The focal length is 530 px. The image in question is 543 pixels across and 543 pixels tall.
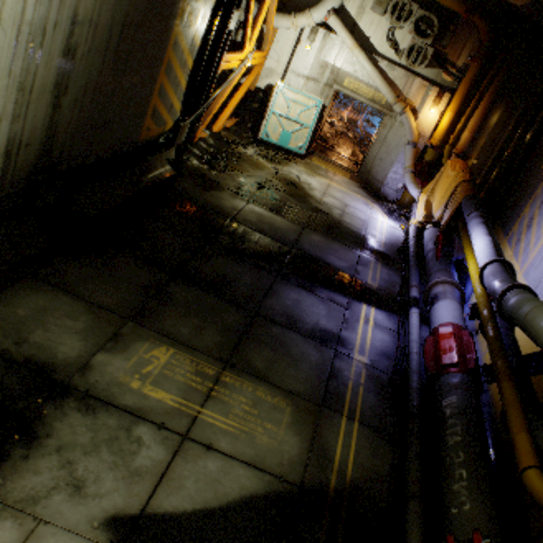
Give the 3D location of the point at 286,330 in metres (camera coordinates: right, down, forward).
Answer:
(0.33, 0.98, 9.08)

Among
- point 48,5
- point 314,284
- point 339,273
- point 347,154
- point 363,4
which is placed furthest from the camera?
point 347,154

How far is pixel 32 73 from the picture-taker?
7.00 meters

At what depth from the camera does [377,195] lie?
17.6 m

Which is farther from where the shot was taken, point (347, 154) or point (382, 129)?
point (347, 154)

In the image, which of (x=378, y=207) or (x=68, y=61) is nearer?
(x=68, y=61)

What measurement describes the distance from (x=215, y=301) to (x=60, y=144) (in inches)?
131

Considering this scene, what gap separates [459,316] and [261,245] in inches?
172

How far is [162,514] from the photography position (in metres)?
5.68

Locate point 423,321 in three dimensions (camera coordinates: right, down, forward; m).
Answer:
(3.37, 1.06, 11.20)

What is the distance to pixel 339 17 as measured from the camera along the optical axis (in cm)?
1591

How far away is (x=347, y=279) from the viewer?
1152cm

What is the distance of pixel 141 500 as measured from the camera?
226 inches

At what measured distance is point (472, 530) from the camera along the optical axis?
544 cm

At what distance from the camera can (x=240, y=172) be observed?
47.7 ft

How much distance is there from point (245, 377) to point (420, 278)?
690 centimetres

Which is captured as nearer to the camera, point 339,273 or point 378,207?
point 339,273

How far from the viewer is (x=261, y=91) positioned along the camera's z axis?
17784mm

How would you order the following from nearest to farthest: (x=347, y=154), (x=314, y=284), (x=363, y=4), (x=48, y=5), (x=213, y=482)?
(x=213, y=482) < (x=48, y=5) < (x=314, y=284) < (x=363, y=4) < (x=347, y=154)

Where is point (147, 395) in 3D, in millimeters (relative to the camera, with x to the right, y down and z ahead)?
(-1431, 1488, 6916)

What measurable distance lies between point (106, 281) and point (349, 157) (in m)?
13.5

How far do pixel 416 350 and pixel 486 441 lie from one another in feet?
8.07

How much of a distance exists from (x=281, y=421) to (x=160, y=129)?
23.8ft
